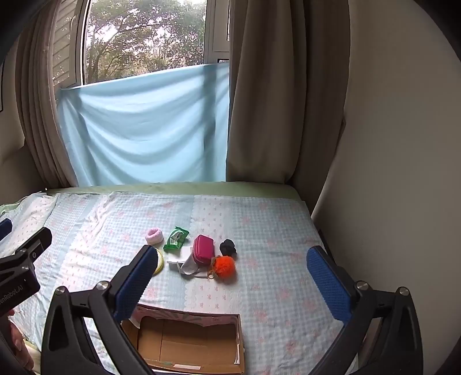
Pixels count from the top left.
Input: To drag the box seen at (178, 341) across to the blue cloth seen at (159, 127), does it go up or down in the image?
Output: up
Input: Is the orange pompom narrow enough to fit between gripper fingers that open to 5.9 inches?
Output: yes
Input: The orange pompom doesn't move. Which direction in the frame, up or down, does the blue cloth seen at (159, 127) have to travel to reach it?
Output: down
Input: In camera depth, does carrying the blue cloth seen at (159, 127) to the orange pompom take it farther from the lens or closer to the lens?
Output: closer
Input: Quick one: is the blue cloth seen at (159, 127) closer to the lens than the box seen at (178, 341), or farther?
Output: farther
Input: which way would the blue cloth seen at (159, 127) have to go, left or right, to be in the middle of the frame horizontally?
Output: right
